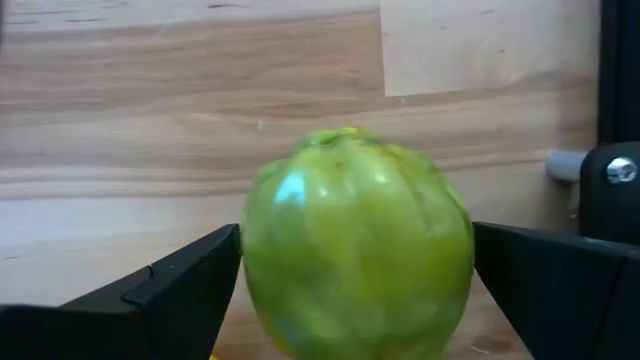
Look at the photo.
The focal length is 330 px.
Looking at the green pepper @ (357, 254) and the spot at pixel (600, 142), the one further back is the spot at pixel (600, 142).
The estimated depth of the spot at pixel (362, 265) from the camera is 0.081 m.
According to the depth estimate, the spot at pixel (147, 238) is 0.130 m from the camera.
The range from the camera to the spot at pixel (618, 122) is 0.129 m.
